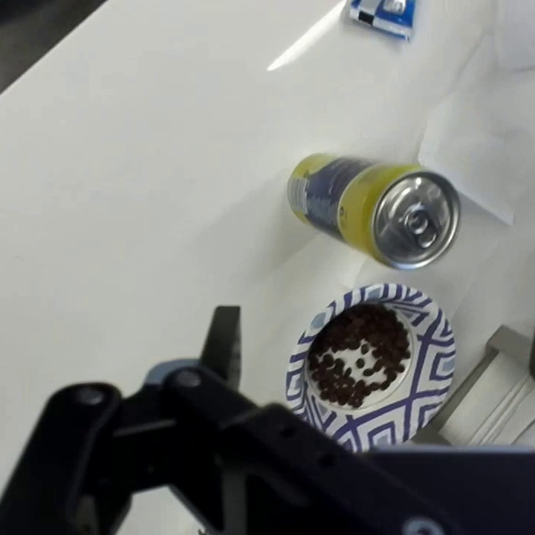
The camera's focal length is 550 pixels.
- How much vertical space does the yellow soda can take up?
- 145 millimetres.
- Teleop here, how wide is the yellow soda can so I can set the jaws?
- 49 millimetres.
